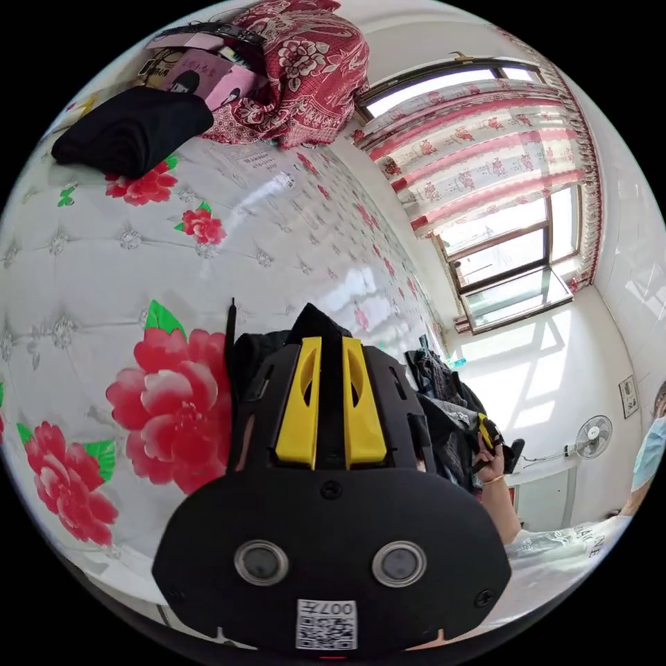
**Question:** How far apart are the spot at (397, 180) and the spot at (401, 252) in real space, point to point? Give it in millimetres.
**Answer:** around 696 millimetres

**Question:** how far away is the spot at (188, 286) from the camera in this shot
Give it in millimetres.
**Answer:** around 204 millimetres

**Question:** The spot at (397, 180) vs the spot at (221, 451): is the first one farther from the camera? Return a boolean.
**Answer:** true

**Question:** Camera distance of the spot at (365, 463)? Give it in millimetres.
**Answer:** around 60 millimetres

**Question:** How far off is the spot at (219, 374) from the spot at (221, 451)? Give it in millimetres.
**Answer:** around 95 millimetres

**Question:** Say the depth of the spot at (436, 327). Give it in millimetres.
**Answer:** around 2292 millimetres

